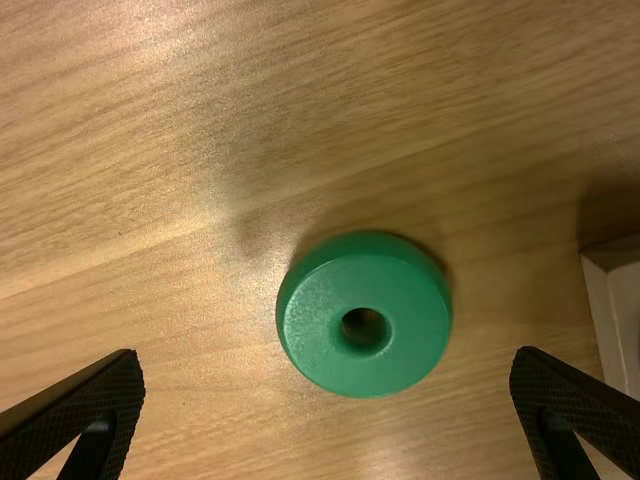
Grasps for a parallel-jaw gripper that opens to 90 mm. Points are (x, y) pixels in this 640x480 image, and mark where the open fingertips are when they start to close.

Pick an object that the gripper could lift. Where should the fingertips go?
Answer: [[252, 312], [476, 295]]

